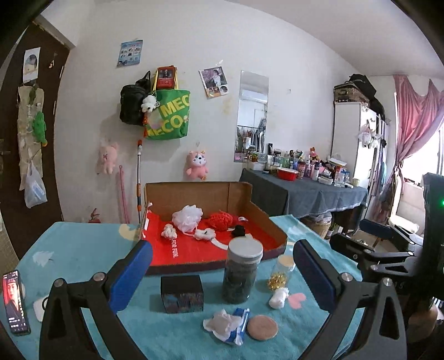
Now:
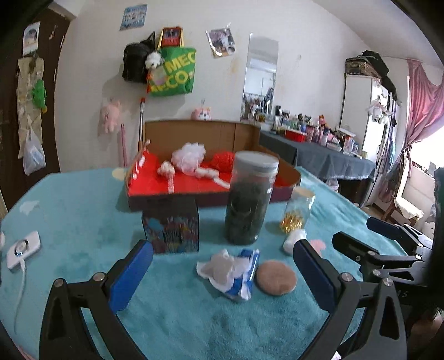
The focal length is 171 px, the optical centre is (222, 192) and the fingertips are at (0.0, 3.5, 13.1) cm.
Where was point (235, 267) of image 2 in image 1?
[231, 324]
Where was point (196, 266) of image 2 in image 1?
[203, 323]
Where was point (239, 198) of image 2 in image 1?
[232, 275]
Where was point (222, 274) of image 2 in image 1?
[222, 329]
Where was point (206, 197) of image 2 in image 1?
[207, 265]
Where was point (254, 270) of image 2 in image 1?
[245, 324]
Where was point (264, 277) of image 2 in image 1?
[253, 328]
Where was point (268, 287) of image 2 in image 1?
[256, 335]
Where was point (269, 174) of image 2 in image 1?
[255, 261]
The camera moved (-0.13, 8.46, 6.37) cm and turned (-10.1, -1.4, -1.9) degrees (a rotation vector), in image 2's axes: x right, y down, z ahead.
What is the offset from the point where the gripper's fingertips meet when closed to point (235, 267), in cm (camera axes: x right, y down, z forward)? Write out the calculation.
In image 1: (231, 324)
Lens distortion: too large to triangulate
Depth by eye ≈ 18.3 cm
Right of the camera ≈ 1.5 cm
Down from the camera ≈ 8.8 cm
Offset = (right, down, depth) − fingertips = (1.5, 8.8, 18.3) − (0.0, 3.5, 13.1) = (1.5, 5.3, 5.2) cm
Would the fingertips close on that exact spot? no
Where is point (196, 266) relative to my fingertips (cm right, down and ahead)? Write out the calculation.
In image 1: (203, 323)
Lens distortion: too large to triangulate
Depth by eye ≈ 19.3 cm
Right of the camera ≈ -3.2 cm
Down from the camera ≈ 9.2 cm
Offset = (right, down, depth) − fingertips = (-3.2, 9.2, 19.3) − (0.0, 3.5, 13.1) = (-3.2, 5.7, 6.2) cm
Would the fingertips close on that exact spot? no
